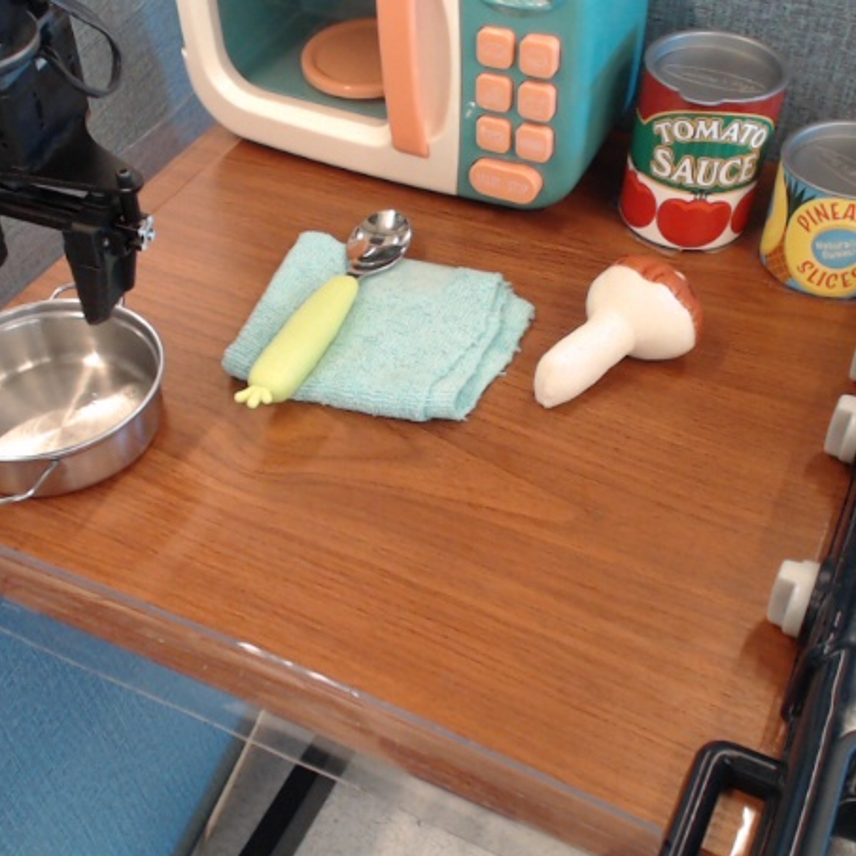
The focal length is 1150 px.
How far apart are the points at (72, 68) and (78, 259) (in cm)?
6.7
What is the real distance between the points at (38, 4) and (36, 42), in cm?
1.2
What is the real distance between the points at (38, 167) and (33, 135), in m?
0.01
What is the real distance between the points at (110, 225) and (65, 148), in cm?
3.2
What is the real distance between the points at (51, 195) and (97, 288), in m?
0.04
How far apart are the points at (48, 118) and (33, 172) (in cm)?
2.0
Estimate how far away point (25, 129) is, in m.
0.39
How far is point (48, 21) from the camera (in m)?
0.39
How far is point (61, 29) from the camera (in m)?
0.40
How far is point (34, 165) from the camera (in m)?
0.40
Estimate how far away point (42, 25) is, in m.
0.39
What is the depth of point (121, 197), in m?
0.41
